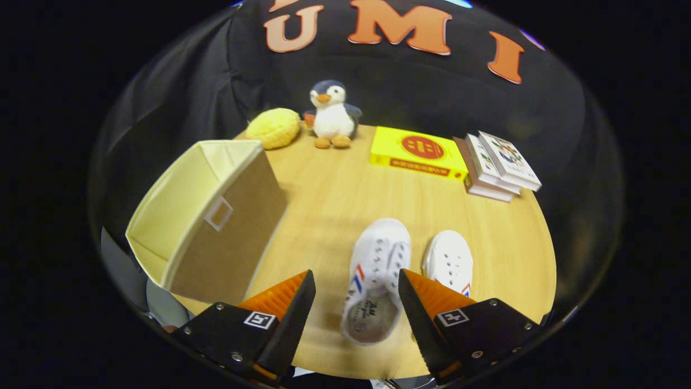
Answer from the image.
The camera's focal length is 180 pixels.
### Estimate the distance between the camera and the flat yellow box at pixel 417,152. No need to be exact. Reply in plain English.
Estimated at 17 in.

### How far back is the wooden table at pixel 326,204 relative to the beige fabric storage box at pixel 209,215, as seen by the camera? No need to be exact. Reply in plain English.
Just about 8 in.

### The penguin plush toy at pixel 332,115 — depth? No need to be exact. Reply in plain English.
18 in, roughly.

